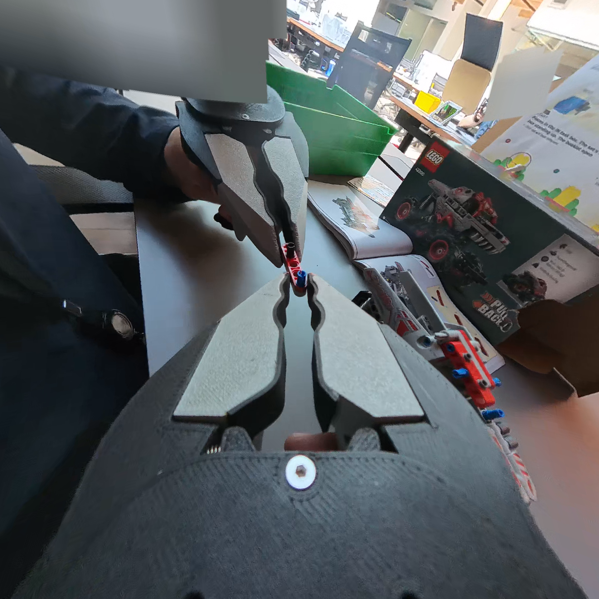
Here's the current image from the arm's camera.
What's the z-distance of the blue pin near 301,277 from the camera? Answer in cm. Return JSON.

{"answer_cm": 14.3}

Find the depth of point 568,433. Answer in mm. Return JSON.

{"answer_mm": 275}

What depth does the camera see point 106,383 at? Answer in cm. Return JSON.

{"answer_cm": 17.9}

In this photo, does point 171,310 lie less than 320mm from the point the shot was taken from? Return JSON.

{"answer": true}

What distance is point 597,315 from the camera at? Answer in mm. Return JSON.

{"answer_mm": 265}

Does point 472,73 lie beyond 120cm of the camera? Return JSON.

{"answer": true}

